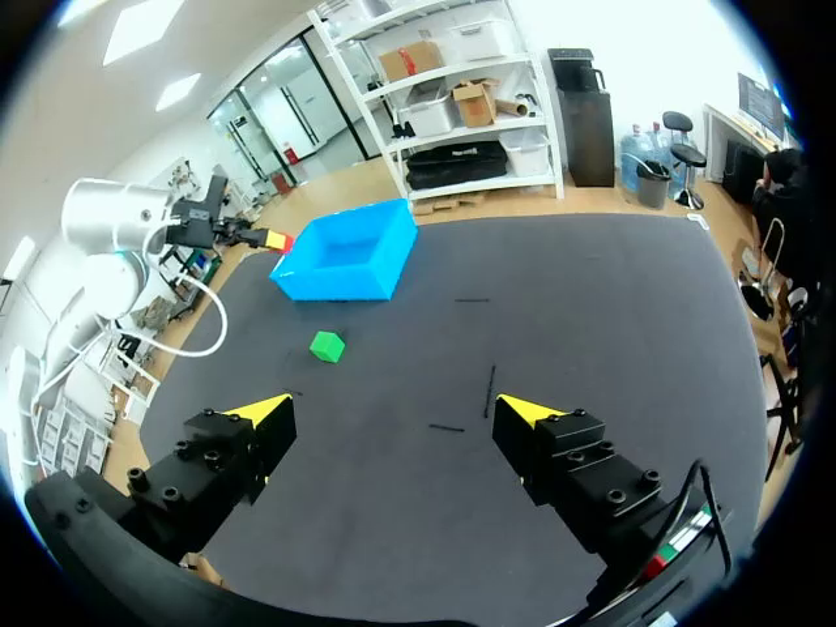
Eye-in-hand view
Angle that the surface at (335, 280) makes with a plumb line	1 deg
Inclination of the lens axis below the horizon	47 deg
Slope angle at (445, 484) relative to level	0 deg
